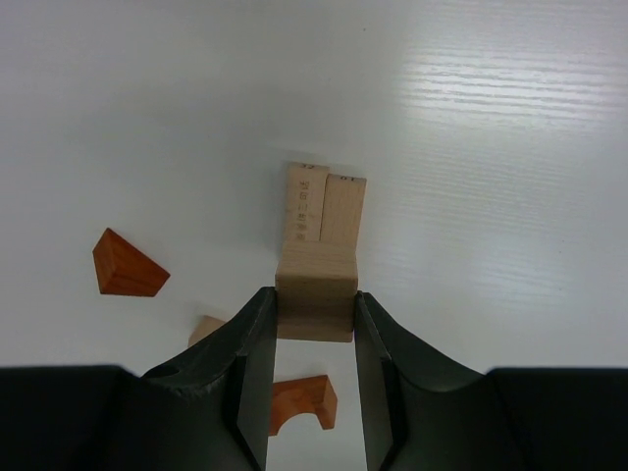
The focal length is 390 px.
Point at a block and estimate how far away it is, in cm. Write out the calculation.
Location: (125, 272)
Edges: (93, 252), (152, 296)
Size in the image = √((152 - 93)² + (296 - 252)²) = 74 px
True size ≈ 5.5 cm
Depth = focal length · true size / size in the image = 390 · 5.5 / 74 = 29.0 cm
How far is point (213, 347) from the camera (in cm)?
8.6
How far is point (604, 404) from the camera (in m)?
0.03
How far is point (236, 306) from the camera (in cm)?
30.4
